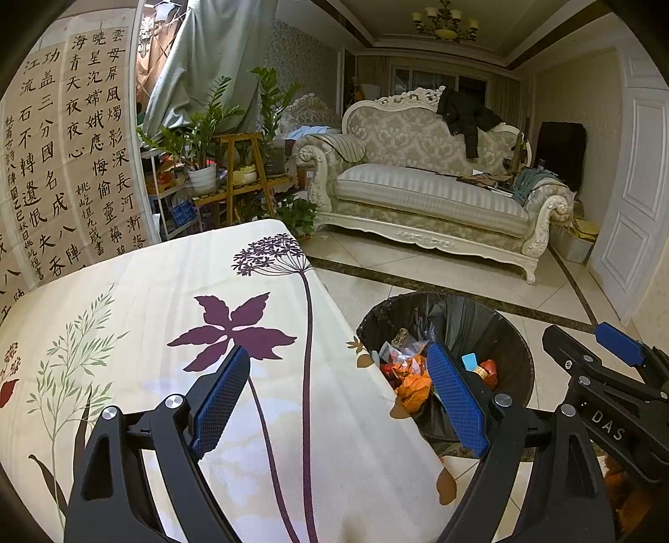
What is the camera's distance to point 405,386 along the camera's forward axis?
0.928 ft

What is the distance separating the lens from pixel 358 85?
4088mm

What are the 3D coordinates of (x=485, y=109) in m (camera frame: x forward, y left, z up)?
(1.511, -1.222, 1.424)

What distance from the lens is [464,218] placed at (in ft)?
4.397

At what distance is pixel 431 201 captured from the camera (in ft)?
4.489

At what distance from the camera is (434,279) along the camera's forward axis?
1403 millimetres

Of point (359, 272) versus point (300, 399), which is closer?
point (300, 399)

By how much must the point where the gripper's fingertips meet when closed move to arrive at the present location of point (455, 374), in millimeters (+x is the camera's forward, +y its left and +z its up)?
(-44, -45, -1)

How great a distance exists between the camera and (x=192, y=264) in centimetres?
34.7

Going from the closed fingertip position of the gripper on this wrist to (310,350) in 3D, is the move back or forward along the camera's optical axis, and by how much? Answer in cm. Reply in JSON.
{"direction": "forward", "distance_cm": 9.8}

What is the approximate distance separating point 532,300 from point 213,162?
2002mm

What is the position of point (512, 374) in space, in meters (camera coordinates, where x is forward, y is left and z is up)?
(0.306, -0.267, -0.143)

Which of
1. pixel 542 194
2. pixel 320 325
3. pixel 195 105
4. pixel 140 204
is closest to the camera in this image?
pixel 320 325

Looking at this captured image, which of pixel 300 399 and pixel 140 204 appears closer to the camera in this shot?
pixel 300 399

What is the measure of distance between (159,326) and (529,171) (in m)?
2.029

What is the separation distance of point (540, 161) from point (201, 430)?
390.3 cm

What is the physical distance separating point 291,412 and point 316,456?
42mm

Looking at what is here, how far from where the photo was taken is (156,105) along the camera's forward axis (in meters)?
0.793

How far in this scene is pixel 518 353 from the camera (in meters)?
0.308

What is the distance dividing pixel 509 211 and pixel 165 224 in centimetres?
193.2

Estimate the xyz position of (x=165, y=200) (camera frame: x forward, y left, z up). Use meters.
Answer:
(1.143, 0.957, 0.445)

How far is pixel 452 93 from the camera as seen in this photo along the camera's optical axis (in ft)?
4.983

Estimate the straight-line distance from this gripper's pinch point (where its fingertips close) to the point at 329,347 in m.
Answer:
0.105

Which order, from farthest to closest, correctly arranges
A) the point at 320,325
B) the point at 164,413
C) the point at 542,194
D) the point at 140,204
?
the point at 542,194
the point at 140,204
the point at 320,325
the point at 164,413

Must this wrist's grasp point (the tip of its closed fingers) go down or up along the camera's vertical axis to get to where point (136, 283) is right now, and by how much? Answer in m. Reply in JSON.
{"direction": "up", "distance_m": 0.030}
